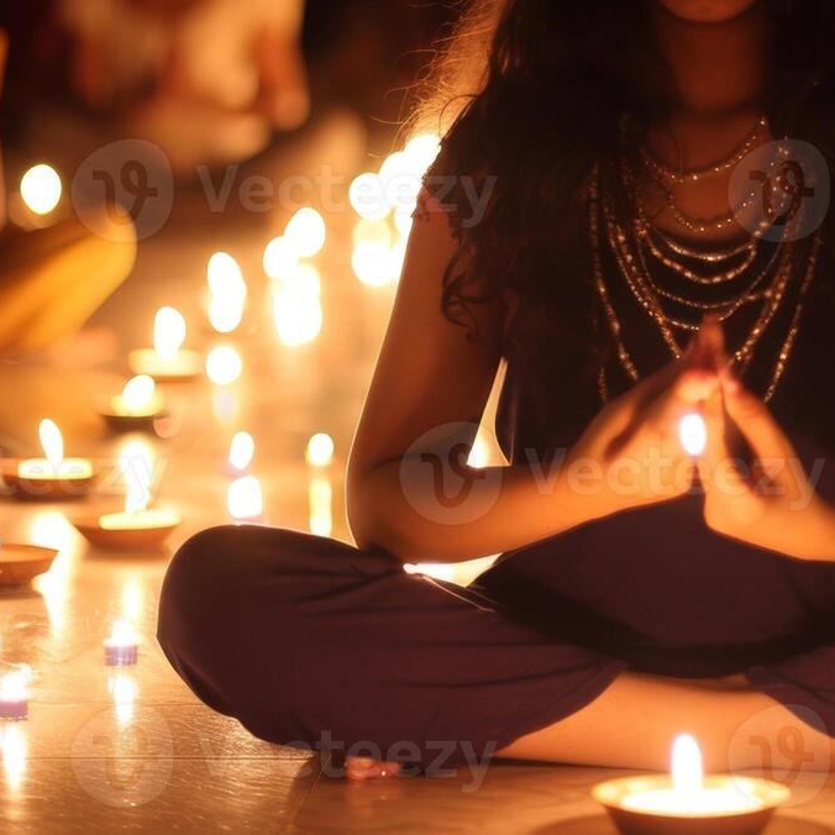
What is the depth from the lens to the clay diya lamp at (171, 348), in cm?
532.4
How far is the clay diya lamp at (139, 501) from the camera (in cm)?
370.5
